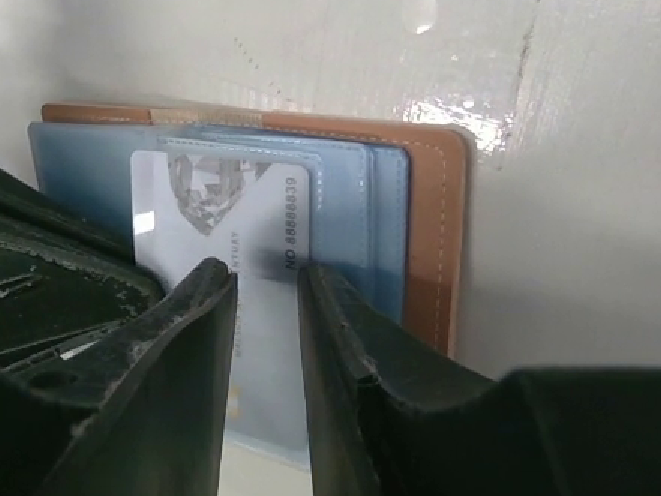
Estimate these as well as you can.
Distance of the white card at (237, 206) from camera < 12 in? If it isn't there, say 'missing'.
Yes.
Compute the depth of the surface at (406, 286) in camera coordinates.
~5.5 in.
Give me the direct distance from the surface at (282, 141) to the surface at (337, 355).
~2.9 in.
